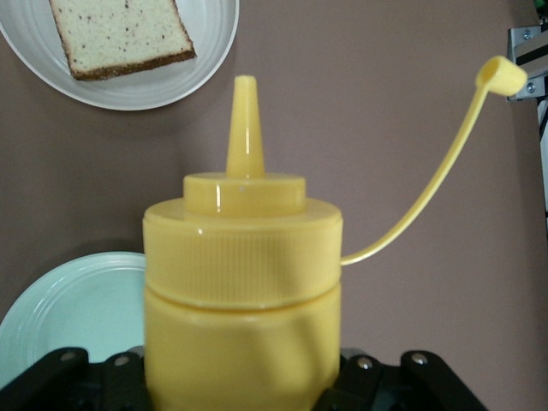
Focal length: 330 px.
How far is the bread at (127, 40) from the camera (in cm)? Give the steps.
Physical size ~ 10.9 cm
Opposite edges: (61, 40), (190, 40)
Apparent size = 190 - 61 = 129 px
Depth = focal length * physical size / apparent size = 330 * 10.9 / 129 = 27.9 cm
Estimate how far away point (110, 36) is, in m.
0.292
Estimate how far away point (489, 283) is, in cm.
40.1
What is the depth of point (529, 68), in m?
0.362
